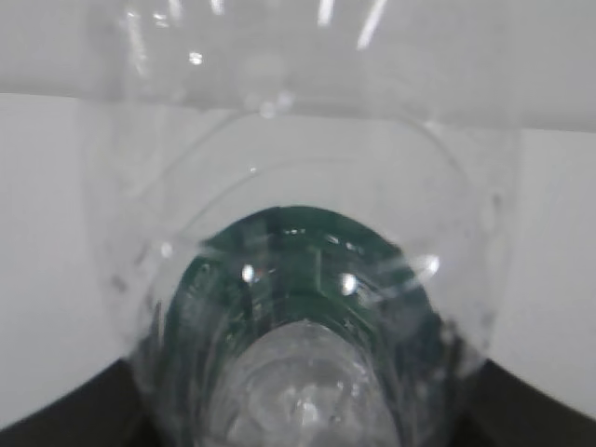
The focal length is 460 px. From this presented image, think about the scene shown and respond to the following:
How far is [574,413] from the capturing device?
0.07 m

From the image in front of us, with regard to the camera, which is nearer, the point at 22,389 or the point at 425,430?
the point at 425,430

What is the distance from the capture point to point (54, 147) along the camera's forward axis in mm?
300

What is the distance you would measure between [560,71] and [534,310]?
0.665 feet

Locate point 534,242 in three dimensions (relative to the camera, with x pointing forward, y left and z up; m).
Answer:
(0.217, -0.110, -0.017)

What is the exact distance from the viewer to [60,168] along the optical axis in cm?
28.0

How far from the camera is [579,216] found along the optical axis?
23.3cm

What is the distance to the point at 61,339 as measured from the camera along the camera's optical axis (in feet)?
0.58

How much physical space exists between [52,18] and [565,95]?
1.246ft

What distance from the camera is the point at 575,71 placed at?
1.021 feet

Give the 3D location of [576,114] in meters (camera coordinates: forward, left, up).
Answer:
(0.328, -0.197, 0.066)

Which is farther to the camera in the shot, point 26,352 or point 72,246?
point 72,246

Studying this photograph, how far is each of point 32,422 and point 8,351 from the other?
13.4 cm

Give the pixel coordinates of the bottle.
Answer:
(308, 325)

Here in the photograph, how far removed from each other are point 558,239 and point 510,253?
1.05 inches

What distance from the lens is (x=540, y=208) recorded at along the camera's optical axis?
0.782 ft

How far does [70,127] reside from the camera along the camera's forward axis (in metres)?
0.32
